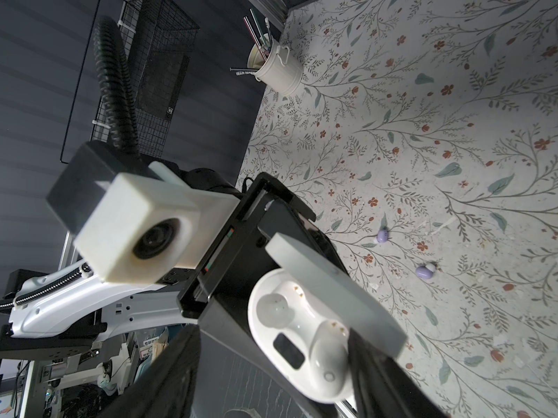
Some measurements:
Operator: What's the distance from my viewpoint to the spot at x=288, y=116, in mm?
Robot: 635
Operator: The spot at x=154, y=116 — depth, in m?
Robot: 0.527
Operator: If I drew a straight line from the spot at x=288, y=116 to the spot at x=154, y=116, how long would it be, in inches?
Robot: 13.0
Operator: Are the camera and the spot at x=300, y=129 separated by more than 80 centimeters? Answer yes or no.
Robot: no
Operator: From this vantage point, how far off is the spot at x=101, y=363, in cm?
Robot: 114.8
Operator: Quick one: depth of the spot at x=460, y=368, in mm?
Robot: 315
